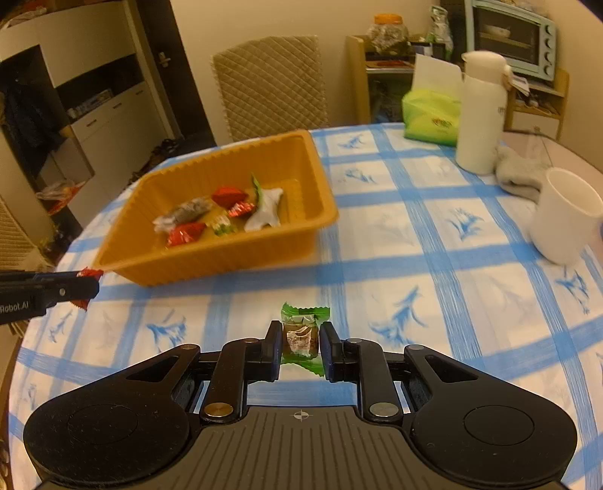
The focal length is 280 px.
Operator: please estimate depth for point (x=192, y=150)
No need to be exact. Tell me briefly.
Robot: That's 2603 mm.
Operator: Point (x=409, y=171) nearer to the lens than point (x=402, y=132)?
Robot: Yes.
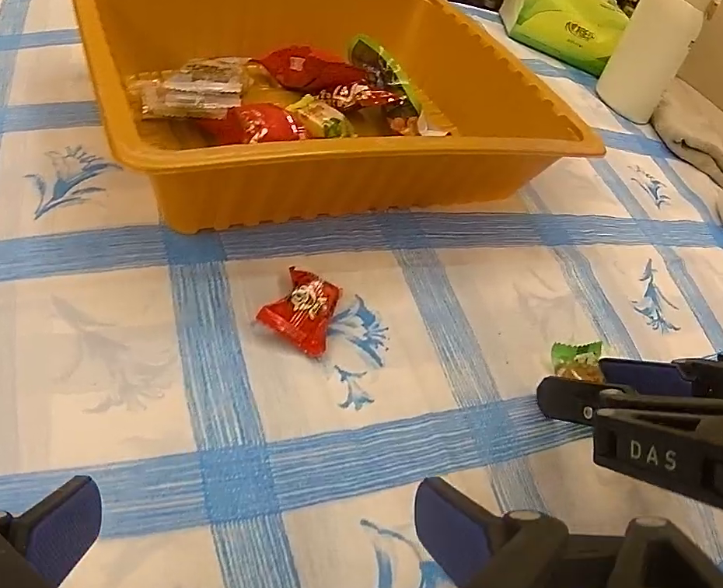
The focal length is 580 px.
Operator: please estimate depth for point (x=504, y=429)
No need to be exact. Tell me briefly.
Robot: That's 251 mm.
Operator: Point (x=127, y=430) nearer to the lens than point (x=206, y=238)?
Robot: Yes.
